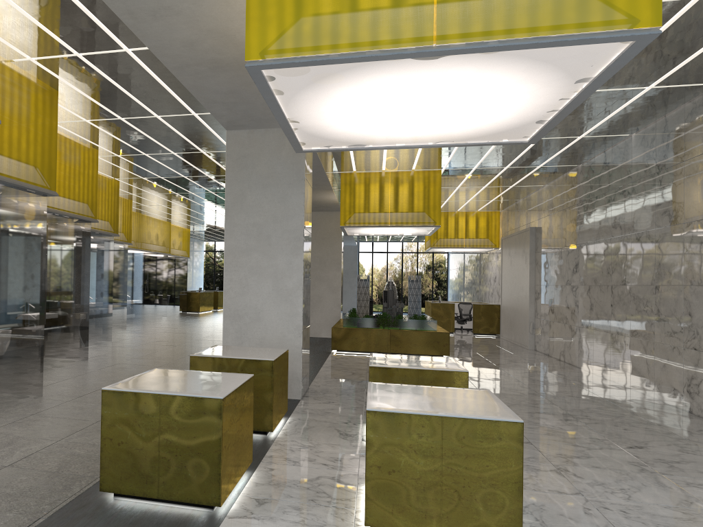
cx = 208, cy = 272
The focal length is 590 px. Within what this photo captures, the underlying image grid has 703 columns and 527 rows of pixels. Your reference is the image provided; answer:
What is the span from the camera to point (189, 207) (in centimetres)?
2889

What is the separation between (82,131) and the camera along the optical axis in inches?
568

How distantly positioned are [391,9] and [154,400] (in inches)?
162

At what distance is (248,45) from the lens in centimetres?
504

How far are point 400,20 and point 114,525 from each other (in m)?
5.04

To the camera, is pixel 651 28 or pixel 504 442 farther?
pixel 504 442

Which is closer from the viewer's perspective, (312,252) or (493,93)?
(493,93)

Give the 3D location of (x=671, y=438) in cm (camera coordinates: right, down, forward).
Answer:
(711, 257, 903)

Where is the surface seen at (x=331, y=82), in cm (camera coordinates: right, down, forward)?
(115, -177, 546)

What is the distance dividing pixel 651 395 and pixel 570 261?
20.6 ft

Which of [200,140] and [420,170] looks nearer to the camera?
[200,140]

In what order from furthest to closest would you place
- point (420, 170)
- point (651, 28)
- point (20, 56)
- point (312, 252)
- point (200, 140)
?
point (312, 252) → point (420, 170) → point (200, 140) → point (20, 56) → point (651, 28)

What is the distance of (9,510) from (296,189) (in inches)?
314

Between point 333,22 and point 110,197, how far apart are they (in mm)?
16671

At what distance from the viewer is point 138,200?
2658cm

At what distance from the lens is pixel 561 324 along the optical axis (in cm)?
1857

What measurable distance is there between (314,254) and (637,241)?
1286cm

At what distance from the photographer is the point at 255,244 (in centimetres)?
1176

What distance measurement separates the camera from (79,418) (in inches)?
373

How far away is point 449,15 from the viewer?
181 inches

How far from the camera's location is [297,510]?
584cm

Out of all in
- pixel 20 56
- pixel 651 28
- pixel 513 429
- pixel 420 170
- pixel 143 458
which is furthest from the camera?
pixel 420 170

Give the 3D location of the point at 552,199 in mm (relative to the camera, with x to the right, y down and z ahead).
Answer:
(11566, -2457, 19692)
